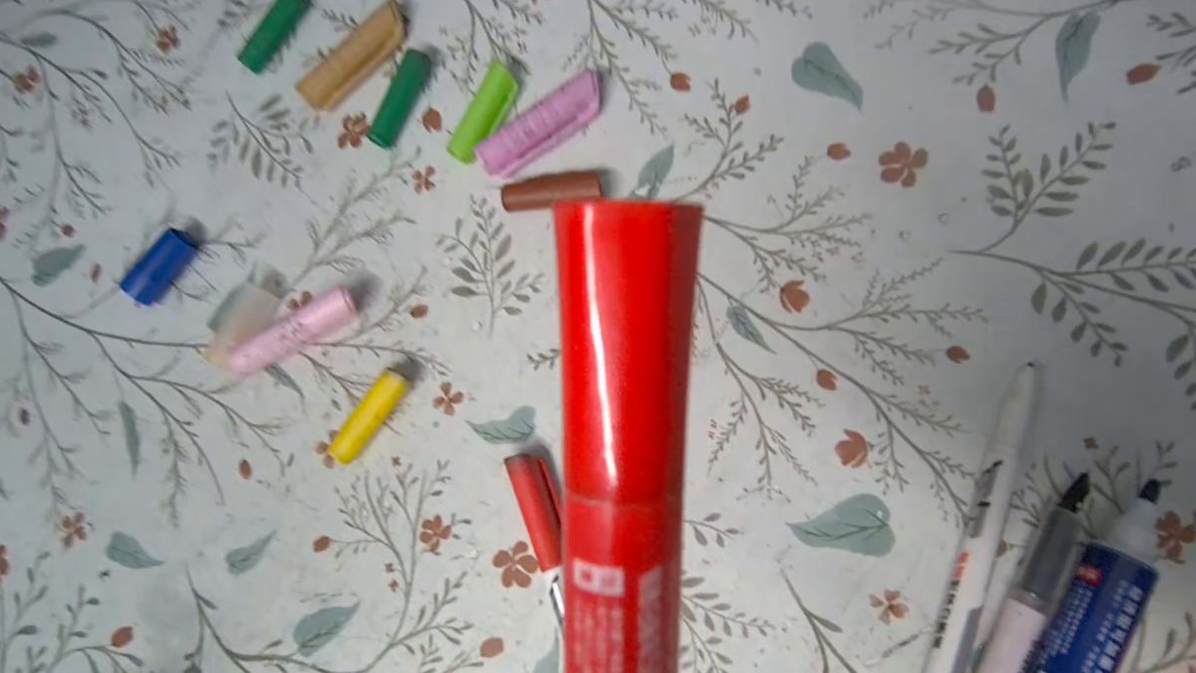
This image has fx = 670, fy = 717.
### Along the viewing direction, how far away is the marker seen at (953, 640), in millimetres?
Approximately 208mm

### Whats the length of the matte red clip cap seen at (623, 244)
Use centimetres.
Approximately 3cm

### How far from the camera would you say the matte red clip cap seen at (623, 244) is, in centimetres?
Approximately 7cm

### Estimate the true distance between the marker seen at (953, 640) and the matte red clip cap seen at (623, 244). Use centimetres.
Approximately 20cm

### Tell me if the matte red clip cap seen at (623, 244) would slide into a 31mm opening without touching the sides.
Yes

